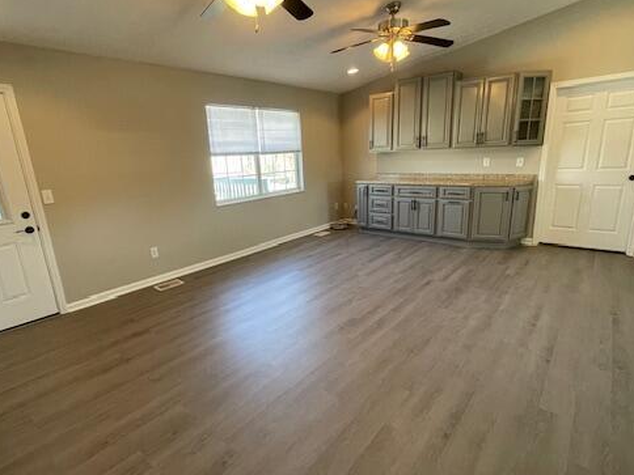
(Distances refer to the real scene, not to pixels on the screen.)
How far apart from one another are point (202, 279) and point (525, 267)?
3.89 m

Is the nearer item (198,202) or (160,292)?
(160,292)

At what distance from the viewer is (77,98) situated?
10.3 ft

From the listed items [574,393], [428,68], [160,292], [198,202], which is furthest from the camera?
[428,68]

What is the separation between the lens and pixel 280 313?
3.07 m

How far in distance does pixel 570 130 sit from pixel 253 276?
14.9 feet

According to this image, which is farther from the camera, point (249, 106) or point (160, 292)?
point (249, 106)

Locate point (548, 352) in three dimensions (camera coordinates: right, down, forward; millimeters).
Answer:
(1607, 810, 2363)

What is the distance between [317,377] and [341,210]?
4.96 metres

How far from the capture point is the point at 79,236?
10.7ft

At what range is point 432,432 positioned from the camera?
5.66ft

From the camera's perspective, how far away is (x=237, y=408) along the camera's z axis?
191cm

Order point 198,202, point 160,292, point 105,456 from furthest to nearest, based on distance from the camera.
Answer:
point 198,202, point 160,292, point 105,456

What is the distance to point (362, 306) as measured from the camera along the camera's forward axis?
3.15 meters

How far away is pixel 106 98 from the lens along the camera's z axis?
332cm

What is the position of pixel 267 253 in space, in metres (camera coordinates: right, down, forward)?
(-0.76, 0.25, 5.03)

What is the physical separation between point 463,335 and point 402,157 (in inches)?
156

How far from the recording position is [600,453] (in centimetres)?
159

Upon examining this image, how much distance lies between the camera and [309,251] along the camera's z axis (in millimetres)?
4983

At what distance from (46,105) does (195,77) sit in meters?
1.66

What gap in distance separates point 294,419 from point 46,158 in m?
3.15

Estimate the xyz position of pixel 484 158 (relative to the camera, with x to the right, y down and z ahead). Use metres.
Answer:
(2.50, -1.17, 5.13)

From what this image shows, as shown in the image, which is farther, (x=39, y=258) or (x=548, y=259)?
(x=548, y=259)
